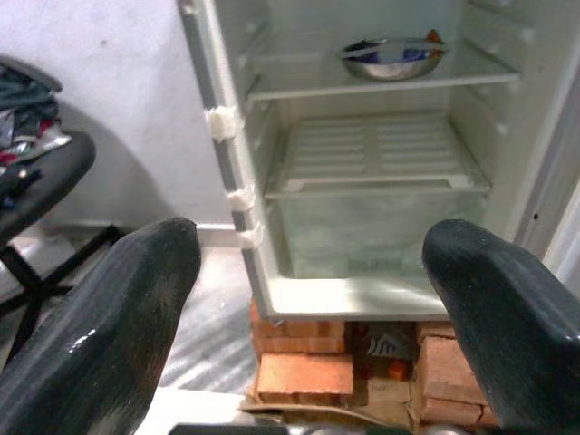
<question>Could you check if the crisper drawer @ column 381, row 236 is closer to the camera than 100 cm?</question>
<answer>yep</answer>
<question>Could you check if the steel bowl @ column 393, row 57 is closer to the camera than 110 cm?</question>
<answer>yep</answer>
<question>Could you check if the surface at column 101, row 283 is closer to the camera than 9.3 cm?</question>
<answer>yep</answer>
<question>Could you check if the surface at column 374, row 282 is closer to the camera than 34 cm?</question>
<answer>nope</answer>
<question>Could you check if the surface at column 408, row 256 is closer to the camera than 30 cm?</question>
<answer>nope</answer>
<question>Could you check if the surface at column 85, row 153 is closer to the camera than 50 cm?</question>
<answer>nope</answer>
